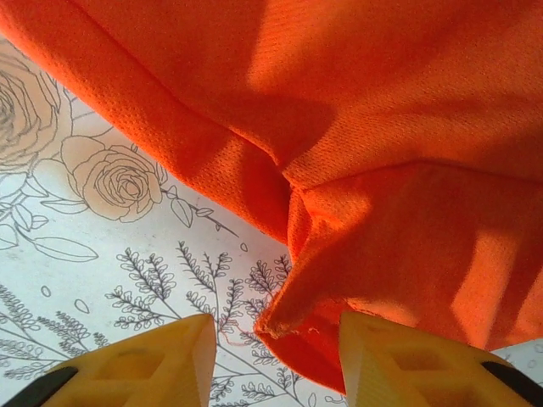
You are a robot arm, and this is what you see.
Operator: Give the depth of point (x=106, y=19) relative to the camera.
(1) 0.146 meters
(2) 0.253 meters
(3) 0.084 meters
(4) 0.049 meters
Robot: 3
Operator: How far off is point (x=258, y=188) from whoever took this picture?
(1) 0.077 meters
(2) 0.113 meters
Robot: 2
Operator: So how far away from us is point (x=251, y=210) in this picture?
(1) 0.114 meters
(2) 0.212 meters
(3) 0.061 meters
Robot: 1
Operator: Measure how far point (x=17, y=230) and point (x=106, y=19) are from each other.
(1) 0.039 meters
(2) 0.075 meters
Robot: 2
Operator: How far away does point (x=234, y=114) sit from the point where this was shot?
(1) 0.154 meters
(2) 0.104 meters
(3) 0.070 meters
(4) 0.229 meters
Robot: 2
